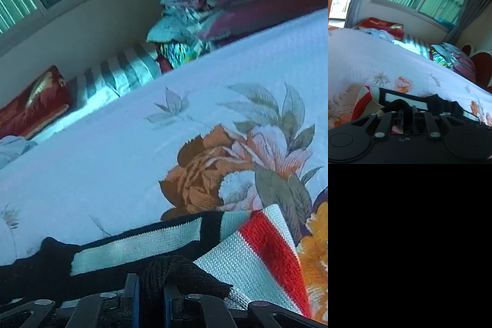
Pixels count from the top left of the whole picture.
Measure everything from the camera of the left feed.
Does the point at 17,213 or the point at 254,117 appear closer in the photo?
the point at 254,117

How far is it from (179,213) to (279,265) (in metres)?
0.097

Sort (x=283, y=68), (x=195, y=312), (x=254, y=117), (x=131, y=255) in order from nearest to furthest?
(x=195, y=312) < (x=131, y=255) < (x=254, y=117) < (x=283, y=68)

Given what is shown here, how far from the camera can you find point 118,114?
0.383 metres

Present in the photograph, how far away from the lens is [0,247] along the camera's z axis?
29.3 centimetres

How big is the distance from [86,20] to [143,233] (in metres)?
1.631

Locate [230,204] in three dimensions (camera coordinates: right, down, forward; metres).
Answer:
(0.050, 0.029, 0.215)

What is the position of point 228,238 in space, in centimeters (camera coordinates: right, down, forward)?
(4.0, 4.5, 17.7)

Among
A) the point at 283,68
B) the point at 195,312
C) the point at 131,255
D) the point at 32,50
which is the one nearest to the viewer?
the point at 195,312

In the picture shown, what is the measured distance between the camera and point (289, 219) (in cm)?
18.5

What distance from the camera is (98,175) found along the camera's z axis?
1.007ft

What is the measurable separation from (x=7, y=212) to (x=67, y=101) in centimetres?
106.1

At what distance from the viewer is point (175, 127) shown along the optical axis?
31.2cm

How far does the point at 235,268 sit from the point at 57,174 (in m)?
0.256

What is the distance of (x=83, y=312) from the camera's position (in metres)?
0.074

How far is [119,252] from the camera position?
0.710 feet

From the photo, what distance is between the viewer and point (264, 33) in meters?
0.381

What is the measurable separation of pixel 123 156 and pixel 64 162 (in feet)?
0.306

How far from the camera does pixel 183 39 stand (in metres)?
0.891

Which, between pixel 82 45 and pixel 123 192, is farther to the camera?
pixel 82 45

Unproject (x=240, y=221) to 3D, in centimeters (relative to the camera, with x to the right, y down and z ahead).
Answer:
(5.2, 3.8, 19.2)

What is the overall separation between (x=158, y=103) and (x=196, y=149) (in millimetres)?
112
